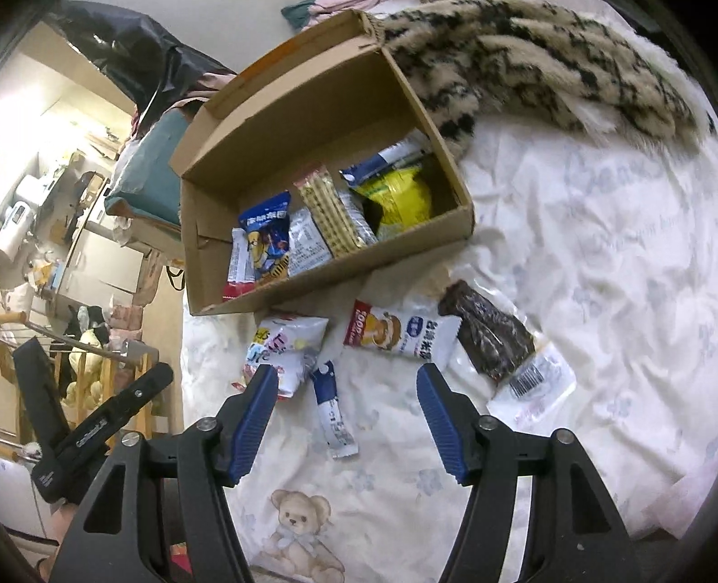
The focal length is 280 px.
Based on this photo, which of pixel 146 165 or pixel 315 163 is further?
pixel 146 165

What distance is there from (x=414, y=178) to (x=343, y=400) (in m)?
0.209

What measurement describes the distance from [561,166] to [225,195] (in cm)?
41.7

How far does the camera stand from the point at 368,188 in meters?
0.234

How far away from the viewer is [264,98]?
257mm

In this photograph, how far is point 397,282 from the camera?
26.0 centimetres

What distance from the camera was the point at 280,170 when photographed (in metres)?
0.345

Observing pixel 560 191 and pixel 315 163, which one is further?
pixel 315 163

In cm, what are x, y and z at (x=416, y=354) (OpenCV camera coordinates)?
(4.5, 4.9, 21.4)

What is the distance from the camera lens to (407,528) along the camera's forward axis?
0.553 feet

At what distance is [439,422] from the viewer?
8.7 centimetres

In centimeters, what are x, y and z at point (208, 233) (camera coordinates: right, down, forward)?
(-18.8, -7.4, 31.0)

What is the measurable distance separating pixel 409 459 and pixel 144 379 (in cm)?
21.8

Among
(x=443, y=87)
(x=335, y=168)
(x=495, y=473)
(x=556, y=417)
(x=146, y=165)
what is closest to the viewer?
(x=495, y=473)

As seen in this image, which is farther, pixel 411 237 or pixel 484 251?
pixel 484 251

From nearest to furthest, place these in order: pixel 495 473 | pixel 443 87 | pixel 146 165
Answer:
pixel 495 473, pixel 443 87, pixel 146 165

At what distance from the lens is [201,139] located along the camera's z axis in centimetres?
33.1

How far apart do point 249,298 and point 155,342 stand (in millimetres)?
1892

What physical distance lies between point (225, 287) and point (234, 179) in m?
0.149

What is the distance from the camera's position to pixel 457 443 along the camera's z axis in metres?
0.071

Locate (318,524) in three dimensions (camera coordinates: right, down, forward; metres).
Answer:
(-0.037, 0.230, 0.201)

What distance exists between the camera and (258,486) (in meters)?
0.246

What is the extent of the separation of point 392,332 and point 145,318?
2.390m
